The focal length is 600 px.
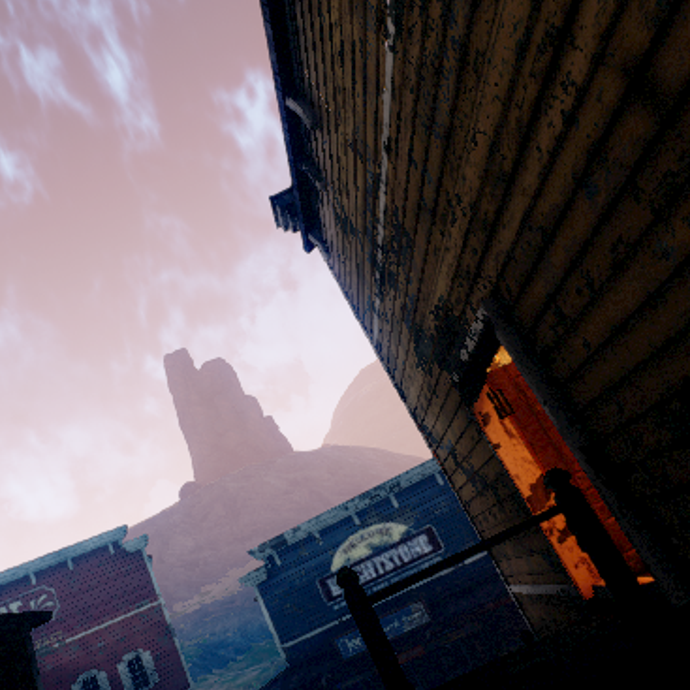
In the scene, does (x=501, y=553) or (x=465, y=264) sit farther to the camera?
(x=501, y=553)

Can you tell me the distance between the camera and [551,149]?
10.8 feet

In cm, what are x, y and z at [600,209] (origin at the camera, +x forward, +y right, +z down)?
(313, 120, -63)

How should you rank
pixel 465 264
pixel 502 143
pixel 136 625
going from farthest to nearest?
1. pixel 136 625
2. pixel 465 264
3. pixel 502 143

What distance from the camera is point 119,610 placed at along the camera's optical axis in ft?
83.0

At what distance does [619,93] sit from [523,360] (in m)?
2.12

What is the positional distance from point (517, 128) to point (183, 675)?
2766cm

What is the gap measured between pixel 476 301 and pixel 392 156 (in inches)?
57.4

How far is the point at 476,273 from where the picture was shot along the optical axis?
483 centimetres

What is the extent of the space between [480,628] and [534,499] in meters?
16.5

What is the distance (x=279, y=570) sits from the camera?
926 inches

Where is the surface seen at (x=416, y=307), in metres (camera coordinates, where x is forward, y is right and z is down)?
(6.70, 0.74, -0.38)

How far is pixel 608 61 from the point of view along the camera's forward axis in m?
2.71

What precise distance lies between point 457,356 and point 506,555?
317 centimetres

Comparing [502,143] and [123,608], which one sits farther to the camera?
[123,608]

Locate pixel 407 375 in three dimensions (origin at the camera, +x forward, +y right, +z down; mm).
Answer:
(8569, 835, 449)

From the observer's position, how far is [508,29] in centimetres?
319

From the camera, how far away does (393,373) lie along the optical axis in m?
9.27

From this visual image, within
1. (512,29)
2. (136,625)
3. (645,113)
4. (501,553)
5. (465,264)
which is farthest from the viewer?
(136,625)

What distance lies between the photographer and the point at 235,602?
63384mm

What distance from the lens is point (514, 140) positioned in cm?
357

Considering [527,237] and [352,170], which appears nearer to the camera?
[527,237]

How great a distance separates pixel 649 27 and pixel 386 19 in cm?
234
